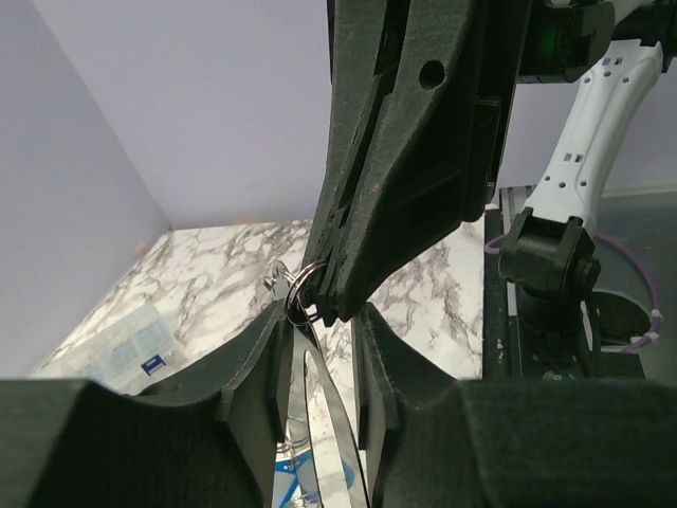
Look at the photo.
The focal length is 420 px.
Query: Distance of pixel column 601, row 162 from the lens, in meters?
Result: roughly 0.396 meters
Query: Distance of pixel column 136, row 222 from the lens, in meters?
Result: roughly 0.906 meters
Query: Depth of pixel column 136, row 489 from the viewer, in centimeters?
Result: roughly 4.3 centimeters
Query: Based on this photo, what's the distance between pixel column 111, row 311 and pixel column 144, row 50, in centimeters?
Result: roughly 47.9 centimeters
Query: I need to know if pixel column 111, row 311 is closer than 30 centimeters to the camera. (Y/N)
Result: N
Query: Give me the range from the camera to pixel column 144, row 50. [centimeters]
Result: roughly 73.4 centimeters
